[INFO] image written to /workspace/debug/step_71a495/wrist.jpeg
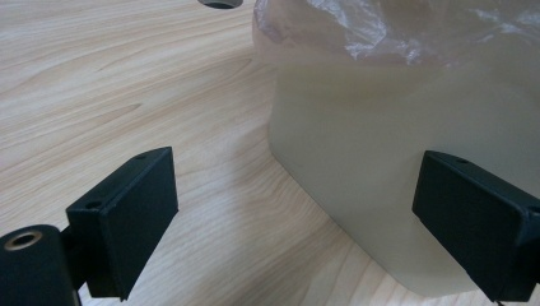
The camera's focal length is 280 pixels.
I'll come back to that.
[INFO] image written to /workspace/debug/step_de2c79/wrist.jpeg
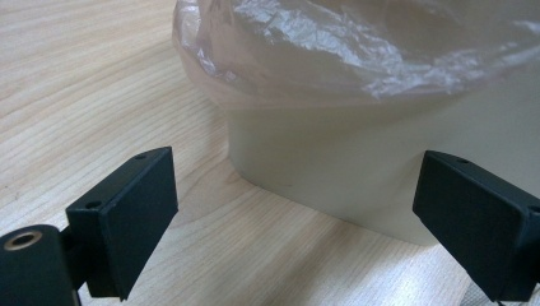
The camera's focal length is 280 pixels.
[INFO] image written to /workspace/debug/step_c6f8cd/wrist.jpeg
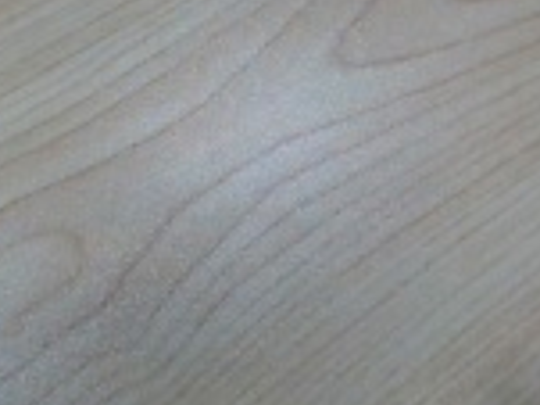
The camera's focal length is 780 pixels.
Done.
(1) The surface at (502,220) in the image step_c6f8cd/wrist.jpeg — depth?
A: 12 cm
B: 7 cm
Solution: A
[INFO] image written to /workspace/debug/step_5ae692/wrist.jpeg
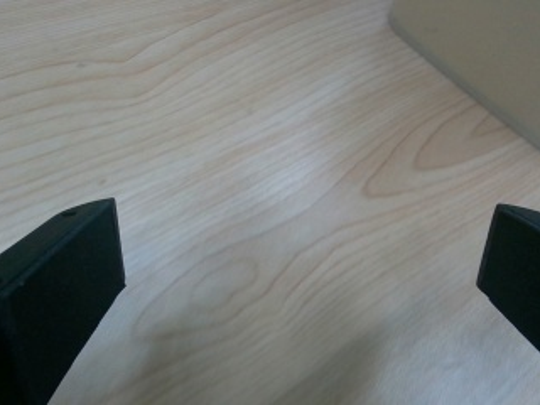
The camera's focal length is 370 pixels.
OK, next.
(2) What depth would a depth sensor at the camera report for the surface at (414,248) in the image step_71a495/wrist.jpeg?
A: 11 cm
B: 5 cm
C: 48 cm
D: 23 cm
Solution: A
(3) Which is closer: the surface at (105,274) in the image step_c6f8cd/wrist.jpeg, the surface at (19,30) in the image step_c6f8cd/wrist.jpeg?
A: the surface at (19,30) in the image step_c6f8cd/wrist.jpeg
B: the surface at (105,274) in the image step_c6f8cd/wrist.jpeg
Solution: B
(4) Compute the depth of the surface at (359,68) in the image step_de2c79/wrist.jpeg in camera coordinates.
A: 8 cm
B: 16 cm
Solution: A
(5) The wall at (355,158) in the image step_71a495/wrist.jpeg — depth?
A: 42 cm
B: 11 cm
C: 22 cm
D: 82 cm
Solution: B
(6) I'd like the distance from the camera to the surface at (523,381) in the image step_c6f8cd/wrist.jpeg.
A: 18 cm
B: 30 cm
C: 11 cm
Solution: C
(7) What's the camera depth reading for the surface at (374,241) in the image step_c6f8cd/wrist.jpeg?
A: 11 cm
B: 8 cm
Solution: A
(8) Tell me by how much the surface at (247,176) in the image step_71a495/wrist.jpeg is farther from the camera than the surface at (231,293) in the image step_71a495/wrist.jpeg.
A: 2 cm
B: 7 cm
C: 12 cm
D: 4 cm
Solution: D
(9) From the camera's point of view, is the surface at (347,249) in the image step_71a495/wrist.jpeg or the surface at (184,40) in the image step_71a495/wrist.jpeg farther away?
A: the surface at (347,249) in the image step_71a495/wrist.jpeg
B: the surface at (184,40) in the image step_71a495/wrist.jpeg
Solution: B
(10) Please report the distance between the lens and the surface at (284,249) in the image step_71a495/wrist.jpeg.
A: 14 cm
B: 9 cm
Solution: A
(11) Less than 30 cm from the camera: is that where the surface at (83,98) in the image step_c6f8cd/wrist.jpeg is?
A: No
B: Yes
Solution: B
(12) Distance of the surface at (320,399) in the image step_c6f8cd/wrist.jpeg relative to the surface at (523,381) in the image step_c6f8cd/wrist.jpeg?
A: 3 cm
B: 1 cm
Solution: A
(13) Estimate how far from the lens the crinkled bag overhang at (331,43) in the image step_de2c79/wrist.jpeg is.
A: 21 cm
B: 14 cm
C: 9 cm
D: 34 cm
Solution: C
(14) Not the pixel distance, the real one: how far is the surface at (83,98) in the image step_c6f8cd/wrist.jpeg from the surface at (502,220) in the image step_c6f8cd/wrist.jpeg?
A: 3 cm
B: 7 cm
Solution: B
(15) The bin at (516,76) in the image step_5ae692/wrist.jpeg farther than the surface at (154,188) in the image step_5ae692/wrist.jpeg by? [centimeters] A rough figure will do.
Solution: 3 cm
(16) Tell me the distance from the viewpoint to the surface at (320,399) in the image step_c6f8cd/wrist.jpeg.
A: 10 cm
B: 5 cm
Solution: A
